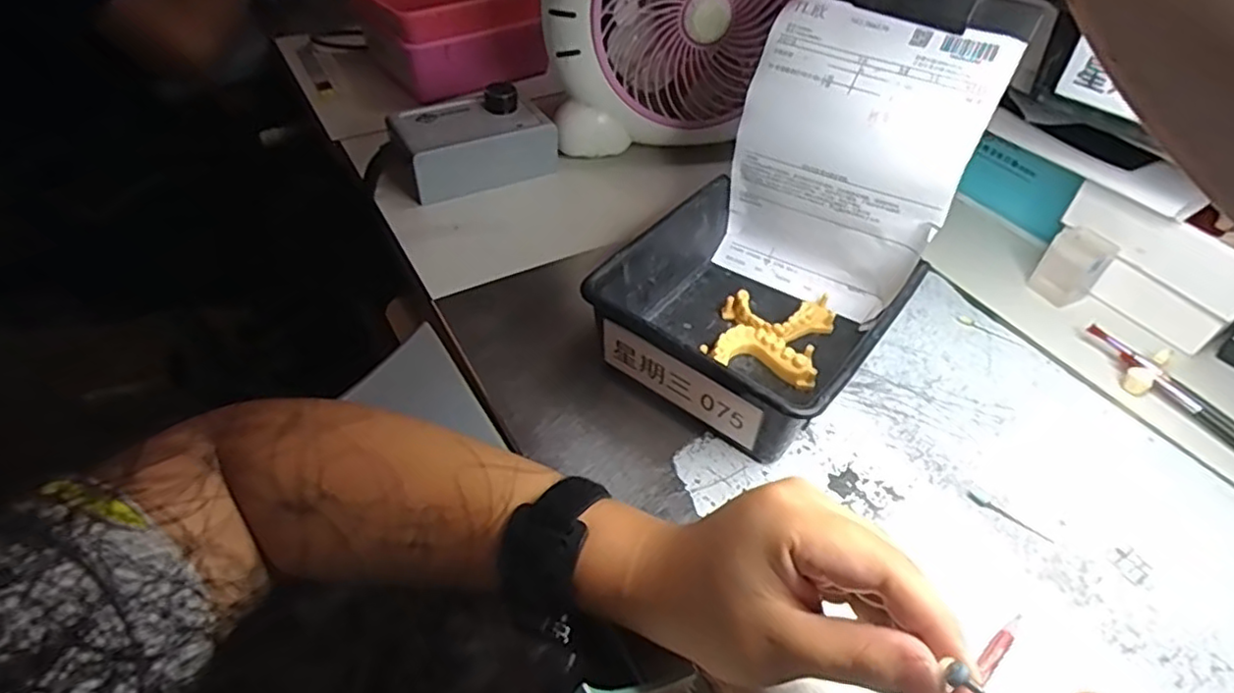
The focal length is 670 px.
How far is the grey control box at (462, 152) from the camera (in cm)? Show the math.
Opposite edges: (398, 170), (556, 126)
True size ≈ 14.8 cm
Size in pixels = √((556 - 398)² + (170 - 126)²) = 164 px
Depth = focal length × true size / size in pixels = 670 × 14.8 / 164 = 60.5 cm
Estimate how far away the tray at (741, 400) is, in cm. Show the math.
Opposite edges: (632, 239), (849, 381)
True size ≈ 17.3 cm
Size in pixels = √((849 - 632)² + (381 - 239)²) = 259 px
Depth = focal length × true size / size in pixels = 670 × 17.3 / 259 = 44.8 cm
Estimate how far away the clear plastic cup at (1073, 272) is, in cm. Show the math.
Opposite edges: (1094, 233), (1047, 301)
True size ≈ 6.4 cm
Size in pixels = √((1094 - 1047)² + (301 - 233)²) = 83 px
Depth = focal length × true size / size in pixels = 670 × 6.4 / 83 = 51.7 cm
